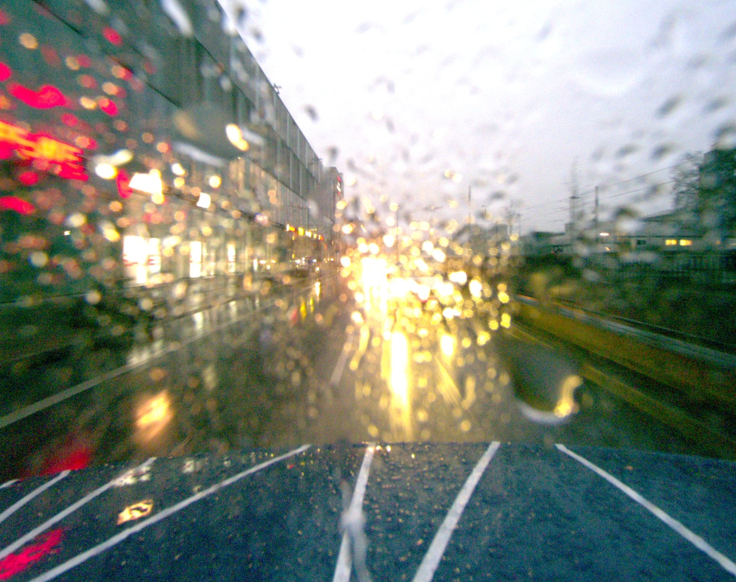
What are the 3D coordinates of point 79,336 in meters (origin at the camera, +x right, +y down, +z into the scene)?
(-6.38, 0.98, 8.32)

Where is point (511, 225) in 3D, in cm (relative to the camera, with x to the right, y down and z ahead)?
(1133, -515, 2824)

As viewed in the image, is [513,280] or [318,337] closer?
[318,337]

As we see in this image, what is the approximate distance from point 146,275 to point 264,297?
5368mm

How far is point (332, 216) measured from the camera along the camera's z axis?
72424 mm

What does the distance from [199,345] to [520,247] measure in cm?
2745

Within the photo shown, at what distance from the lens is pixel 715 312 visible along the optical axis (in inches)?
372

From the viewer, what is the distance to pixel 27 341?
7.72 meters

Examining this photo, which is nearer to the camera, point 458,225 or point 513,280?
point 513,280

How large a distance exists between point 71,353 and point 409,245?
779 centimetres

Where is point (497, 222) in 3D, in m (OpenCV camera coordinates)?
(12.92, -6.88, 35.69)

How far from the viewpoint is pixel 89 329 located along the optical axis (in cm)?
883

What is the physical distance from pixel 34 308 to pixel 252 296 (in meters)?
6.99

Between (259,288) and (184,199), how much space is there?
5953mm

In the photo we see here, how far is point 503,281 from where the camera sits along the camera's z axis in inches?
361

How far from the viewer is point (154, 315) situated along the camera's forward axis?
9.52m

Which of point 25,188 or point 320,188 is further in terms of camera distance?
point 320,188

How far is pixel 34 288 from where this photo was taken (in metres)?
11.3

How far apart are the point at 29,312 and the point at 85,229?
339 cm

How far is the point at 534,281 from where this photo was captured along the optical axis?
24.5ft

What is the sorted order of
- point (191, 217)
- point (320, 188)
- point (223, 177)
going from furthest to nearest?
point (320, 188) > point (223, 177) > point (191, 217)

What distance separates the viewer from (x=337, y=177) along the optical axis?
77.5 meters

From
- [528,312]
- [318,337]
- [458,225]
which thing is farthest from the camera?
[458,225]
